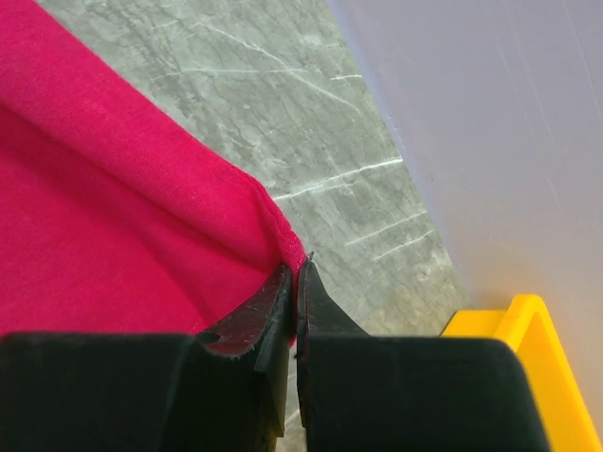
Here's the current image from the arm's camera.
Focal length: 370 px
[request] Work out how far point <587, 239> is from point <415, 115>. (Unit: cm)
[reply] 13.8 centimeters
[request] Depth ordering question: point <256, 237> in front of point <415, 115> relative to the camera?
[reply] yes
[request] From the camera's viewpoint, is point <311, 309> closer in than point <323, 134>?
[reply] yes
